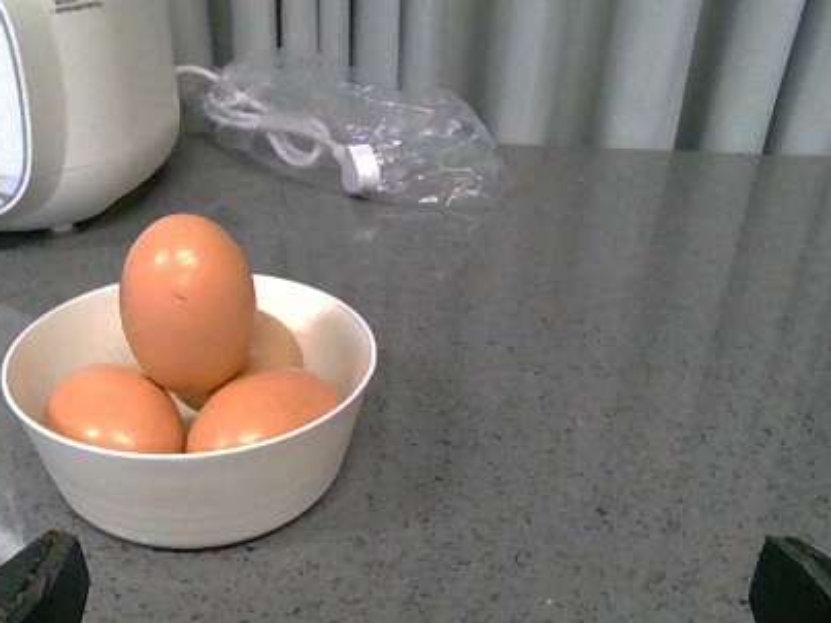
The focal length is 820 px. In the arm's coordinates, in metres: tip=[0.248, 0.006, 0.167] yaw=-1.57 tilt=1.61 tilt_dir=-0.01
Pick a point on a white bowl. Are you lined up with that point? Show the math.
White bowl: at (192, 487)
Going straight down, the gripper lands: below the image
Gap right in the image ≈ -0.049 m
Gap up in the image ≈ 0.107 m
Image right, in the arm's axes = (cos(yaw), sin(yaw)) = (cos(-1.57), sin(-1.57)) = (0.001, -1.000)
Image up, in the arm's axes = (-sin(yaw), cos(yaw)) = (1.000, 0.001)
Move = gap right × image right + gap up × image up = -0.049 × (0.001, -1.000) + 0.107 × (1.000, 0.001) = (0.107, 0.049) m
Goal = tip + move = (0.248, 0.006) + (0.107, 0.049) = (0.355, 0.055) m
Length of the move = √(0.107² + 0.049²) = 0.118 m
Lined up (within 0.02 m)? 0.118 ≥ 0.02, so no
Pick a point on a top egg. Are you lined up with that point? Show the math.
Top egg: at (188, 302)
Going straight down, the gripper lands: below the image
Gap right in the image ≈ -0.052 m
Gap up in the image ≈ 0.147 m
Image right, in the arm's axes = (cos(yaw), sin(yaw)) = (cos(-1.57), sin(-1.57)) = (0.001, -1.000)
Image up, in the arm's axes = (-sin(yaw), cos(yaw)) = (1.000, 0.001)
Move = gap right × image right + gap up × image up = -0.052 × (0.001, -1.000) + 0.147 × (1.000, 0.001) = (0.147, 0.052) m
Goal = tip + move = (0.248, 0.006) + (0.147, 0.052) = (0.395, 0.058) m
Length of the move = √(0.147² + 0.052²) = 0.156 m
Lined up (within 0.02 m)? 0.156 ≥ 0.02, so no
